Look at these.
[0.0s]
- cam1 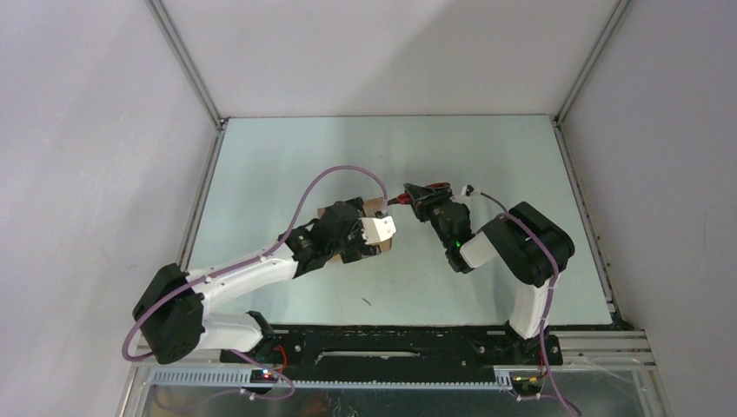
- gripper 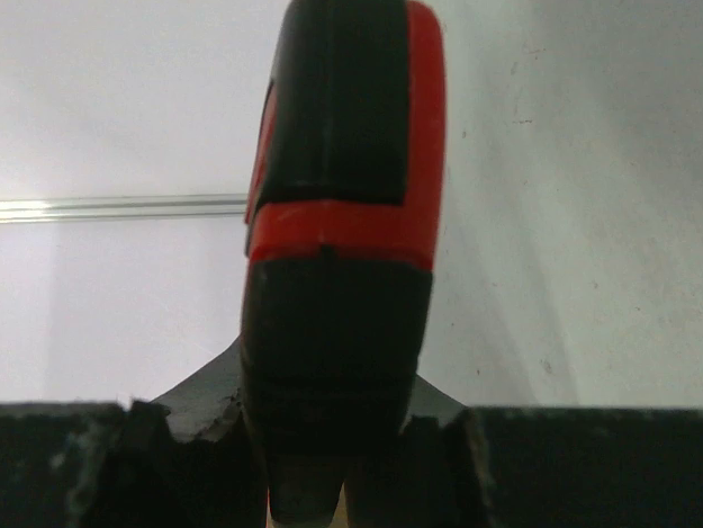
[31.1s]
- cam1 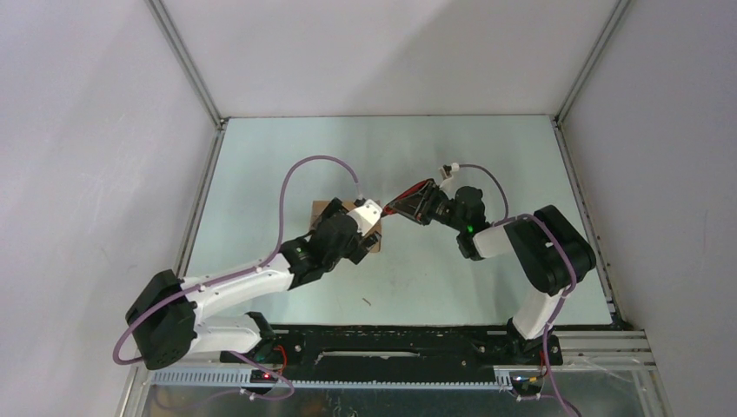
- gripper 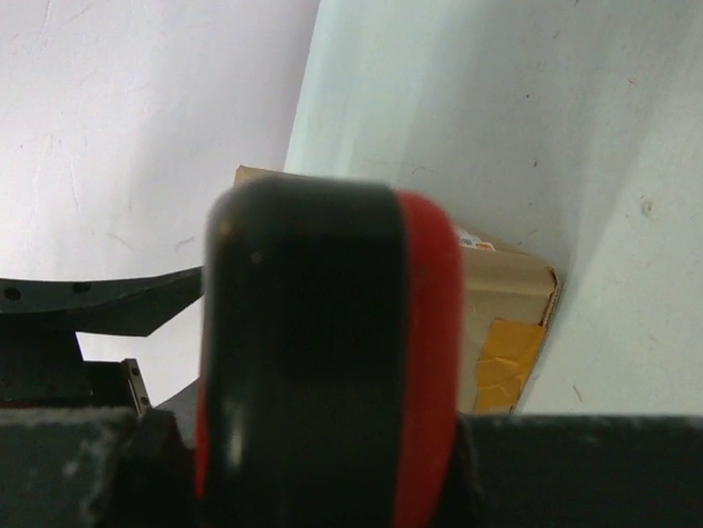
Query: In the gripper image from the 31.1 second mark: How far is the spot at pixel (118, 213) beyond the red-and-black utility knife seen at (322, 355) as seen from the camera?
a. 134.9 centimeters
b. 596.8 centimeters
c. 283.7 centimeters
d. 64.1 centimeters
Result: d
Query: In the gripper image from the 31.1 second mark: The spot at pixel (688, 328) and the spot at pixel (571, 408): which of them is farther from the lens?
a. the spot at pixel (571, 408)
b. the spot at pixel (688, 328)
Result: a
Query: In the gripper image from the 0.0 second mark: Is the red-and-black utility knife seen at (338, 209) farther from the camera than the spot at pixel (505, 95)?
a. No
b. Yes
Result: a
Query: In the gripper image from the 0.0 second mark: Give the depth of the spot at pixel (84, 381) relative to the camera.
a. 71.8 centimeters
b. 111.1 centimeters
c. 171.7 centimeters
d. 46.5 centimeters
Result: a
